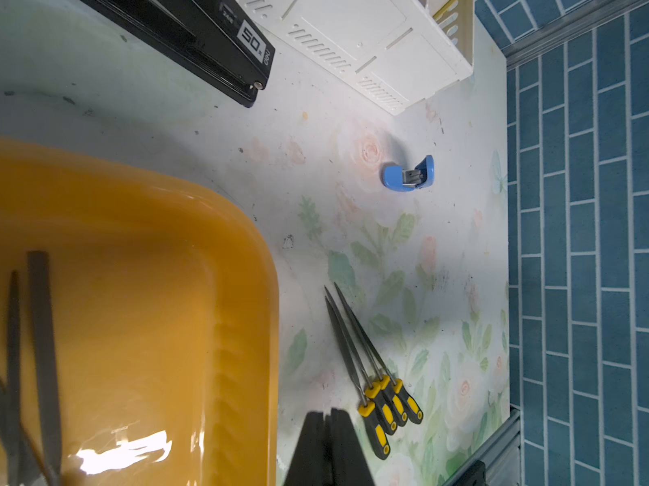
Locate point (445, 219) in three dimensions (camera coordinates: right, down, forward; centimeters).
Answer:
(18.1, -3.1, 40.9)

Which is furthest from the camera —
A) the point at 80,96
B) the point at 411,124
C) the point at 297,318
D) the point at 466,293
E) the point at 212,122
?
the point at 466,293

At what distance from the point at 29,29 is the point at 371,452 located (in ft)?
1.274

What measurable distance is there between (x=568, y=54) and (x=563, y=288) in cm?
44.3

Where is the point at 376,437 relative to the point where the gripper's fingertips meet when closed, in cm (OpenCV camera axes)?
(5.2, 13.0, 17.5)

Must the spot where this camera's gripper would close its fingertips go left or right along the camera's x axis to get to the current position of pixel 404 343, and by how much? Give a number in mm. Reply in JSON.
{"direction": "right", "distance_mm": 96}

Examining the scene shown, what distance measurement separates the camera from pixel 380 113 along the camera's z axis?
0.317m

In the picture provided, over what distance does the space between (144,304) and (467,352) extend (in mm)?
462

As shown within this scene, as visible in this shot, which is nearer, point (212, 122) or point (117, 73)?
point (117, 73)

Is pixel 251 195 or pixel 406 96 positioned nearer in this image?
pixel 251 195

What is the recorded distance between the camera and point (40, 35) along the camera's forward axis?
5.66 inches

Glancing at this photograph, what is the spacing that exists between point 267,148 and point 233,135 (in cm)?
2.7

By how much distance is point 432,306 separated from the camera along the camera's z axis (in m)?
0.371

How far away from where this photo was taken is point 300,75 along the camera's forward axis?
9.69 inches

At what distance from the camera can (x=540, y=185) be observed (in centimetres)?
59.0

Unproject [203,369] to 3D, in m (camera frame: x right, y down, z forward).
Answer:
(-0.079, 0.078, 0.176)

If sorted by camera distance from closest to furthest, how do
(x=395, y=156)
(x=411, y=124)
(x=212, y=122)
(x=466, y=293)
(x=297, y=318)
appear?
(x=212, y=122)
(x=297, y=318)
(x=395, y=156)
(x=411, y=124)
(x=466, y=293)

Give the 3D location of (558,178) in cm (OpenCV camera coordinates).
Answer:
(48.3, -12.3, 56.8)

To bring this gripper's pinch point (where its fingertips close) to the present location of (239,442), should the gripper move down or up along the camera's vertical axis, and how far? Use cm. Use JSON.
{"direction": "down", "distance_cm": 5.1}

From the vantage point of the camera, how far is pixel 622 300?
1.579ft

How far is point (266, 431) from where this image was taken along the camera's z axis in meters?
0.135

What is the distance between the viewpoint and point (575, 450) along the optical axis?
51.0 cm

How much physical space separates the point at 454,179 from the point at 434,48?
234mm

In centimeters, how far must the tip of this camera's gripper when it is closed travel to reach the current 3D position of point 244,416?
8.2

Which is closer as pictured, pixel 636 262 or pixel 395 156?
pixel 395 156

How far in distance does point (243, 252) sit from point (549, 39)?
775mm

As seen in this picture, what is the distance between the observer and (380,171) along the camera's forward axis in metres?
0.313
